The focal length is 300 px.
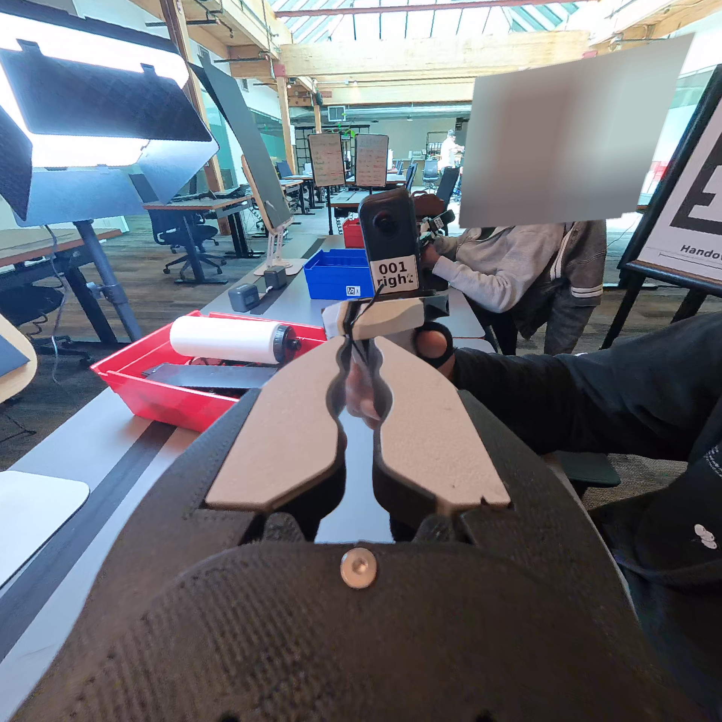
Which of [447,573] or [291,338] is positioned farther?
[291,338]

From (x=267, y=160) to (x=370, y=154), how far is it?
142.0 centimetres

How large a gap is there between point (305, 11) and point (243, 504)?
7.267 m

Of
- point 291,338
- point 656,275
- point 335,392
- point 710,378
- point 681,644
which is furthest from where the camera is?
point 656,275

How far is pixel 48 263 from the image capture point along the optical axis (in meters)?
1.499

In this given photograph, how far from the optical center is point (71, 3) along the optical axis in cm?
385.3

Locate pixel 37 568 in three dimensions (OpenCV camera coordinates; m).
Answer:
(-0.337, 0.216, 0.315)

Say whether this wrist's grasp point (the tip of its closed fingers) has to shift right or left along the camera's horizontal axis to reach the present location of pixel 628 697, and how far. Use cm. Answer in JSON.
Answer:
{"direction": "right", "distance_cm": 3.4}

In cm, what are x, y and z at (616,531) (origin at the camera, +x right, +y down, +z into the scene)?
(27.7, 18.6, 32.9)

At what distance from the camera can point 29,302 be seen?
4.989 feet

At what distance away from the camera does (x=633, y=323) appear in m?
2.270

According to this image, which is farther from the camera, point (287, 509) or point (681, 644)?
point (681, 644)

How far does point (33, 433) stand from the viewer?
1453 mm

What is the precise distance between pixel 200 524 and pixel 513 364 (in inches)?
15.29

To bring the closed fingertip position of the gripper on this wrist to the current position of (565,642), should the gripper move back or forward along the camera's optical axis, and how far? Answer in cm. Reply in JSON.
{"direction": "back", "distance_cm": 10.2}

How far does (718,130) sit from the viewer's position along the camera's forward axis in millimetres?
475

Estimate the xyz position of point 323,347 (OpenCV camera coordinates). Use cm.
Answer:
(-1.4, -0.5, 11.6)

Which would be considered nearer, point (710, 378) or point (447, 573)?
point (447, 573)

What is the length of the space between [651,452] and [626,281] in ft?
10.295

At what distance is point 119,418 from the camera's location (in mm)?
501

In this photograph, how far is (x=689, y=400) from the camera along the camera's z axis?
11.85 inches

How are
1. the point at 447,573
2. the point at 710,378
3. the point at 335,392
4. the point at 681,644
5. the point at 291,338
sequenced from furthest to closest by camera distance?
the point at 291,338
the point at 710,378
the point at 681,644
the point at 335,392
the point at 447,573

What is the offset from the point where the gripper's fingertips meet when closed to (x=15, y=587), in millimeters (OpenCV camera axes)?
(-343, 234, 157)

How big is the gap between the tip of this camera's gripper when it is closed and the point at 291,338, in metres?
0.403

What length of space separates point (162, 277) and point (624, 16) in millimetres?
7156

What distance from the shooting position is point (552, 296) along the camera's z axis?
0.963m
